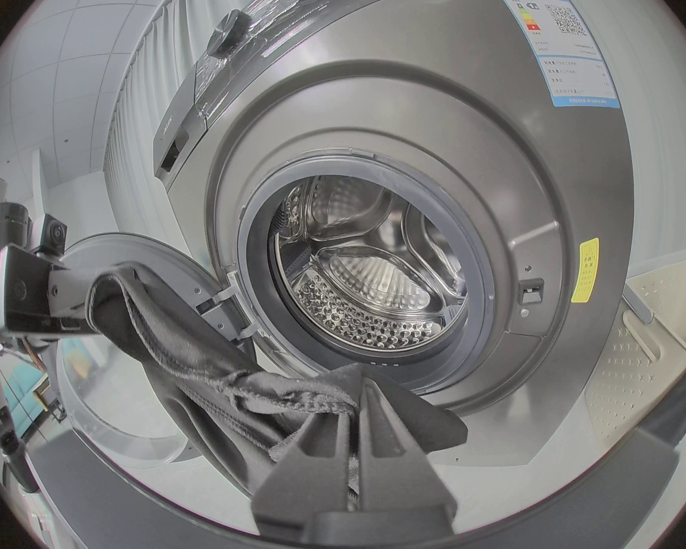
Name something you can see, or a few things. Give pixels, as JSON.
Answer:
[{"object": "garment", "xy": [191, 362]}]

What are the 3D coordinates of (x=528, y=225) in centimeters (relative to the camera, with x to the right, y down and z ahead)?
(13.8, -3.6, 11.5)

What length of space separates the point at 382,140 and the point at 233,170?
0.187m

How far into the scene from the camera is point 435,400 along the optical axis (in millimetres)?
237

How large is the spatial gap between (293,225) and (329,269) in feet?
0.537

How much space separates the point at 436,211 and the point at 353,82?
122 mm

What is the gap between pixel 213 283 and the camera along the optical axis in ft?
1.003

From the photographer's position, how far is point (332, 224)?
541 millimetres

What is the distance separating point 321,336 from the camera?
0.377m

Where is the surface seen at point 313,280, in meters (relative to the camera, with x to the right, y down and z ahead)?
(-0.084, 0.017, 0.584)

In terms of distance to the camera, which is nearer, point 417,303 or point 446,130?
point 446,130

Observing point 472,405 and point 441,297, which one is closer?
point 472,405

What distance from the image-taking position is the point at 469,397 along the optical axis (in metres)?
0.209

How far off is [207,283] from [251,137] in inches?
8.94

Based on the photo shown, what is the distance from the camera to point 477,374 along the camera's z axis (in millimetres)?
190

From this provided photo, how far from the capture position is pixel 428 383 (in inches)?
8.99

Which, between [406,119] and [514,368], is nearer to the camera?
[406,119]

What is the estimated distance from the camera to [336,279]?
0.599 m
